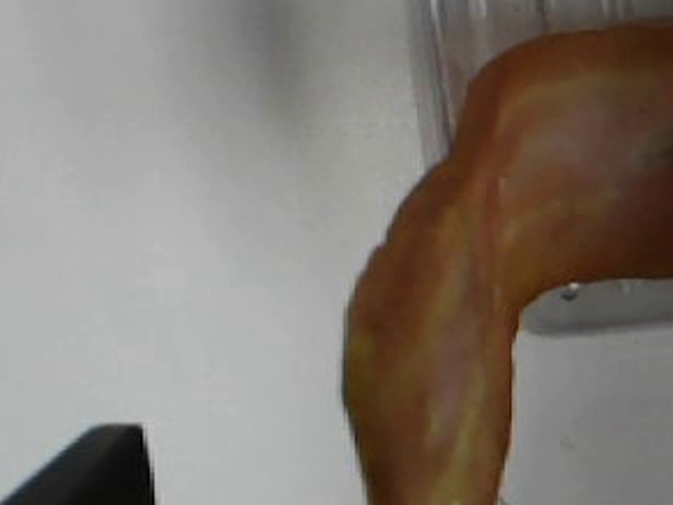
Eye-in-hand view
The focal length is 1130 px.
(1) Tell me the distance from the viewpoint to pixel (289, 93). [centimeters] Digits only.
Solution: 18.4
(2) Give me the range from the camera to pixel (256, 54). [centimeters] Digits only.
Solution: 18.2
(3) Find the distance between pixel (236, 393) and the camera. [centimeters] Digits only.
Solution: 20.9
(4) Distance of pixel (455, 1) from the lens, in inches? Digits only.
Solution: 6.9
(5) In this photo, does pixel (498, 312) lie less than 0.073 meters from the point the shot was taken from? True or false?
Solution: false
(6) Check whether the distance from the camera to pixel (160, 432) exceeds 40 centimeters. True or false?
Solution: false
